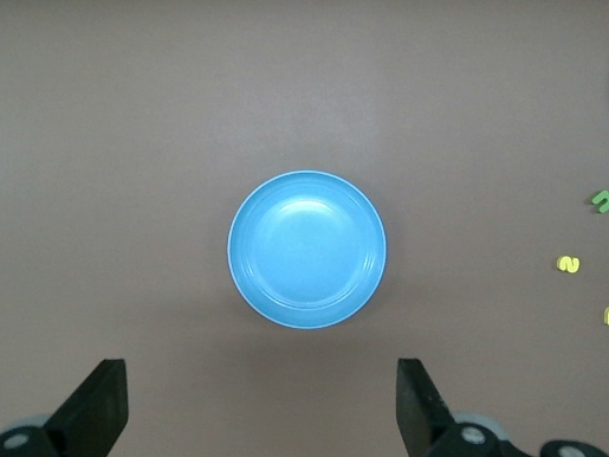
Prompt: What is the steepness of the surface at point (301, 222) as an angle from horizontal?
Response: 0°

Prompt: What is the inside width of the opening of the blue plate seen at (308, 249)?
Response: 19 cm

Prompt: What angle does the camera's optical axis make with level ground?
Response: 86°

